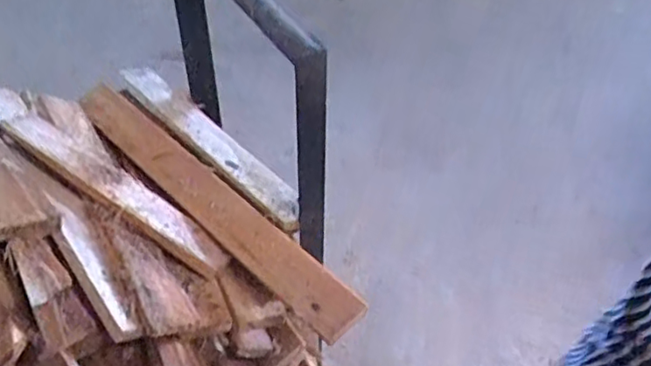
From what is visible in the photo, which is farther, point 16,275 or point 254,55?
point 254,55

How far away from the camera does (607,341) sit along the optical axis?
34.5 centimetres

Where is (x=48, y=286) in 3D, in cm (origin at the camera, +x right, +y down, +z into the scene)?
(-27.9, 10.5, 62.6)

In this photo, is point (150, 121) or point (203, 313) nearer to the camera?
point (203, 313)

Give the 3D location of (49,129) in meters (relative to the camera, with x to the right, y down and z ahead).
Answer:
(-0.400, -0.077, 0.904)

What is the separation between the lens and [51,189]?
2.778ft

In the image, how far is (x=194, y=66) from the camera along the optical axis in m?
1.138

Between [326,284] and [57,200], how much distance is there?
0.378 m

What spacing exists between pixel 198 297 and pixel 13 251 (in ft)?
0.765

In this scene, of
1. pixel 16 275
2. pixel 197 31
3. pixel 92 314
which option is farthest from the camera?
pixel 197 31

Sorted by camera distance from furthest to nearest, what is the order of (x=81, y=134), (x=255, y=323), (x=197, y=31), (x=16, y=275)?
(x=197, y=31), (x=81, y=134), (x=255, y=323), (x=16, y=275)

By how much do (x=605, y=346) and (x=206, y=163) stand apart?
27.21 inches

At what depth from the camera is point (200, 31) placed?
1.071m

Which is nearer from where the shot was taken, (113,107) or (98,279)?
(98,279)

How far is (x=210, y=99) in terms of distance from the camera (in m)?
1.167

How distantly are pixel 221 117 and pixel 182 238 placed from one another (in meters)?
0.410

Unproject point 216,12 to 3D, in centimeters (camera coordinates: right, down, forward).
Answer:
(-17.9, -28.0, 101.9)

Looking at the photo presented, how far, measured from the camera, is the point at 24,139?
0.833 meters

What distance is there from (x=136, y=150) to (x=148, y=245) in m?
0.235

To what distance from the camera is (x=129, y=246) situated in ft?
2.571

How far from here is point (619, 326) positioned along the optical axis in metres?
0.339

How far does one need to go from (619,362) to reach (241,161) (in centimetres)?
70.0

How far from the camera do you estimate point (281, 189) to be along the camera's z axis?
0.903 meters
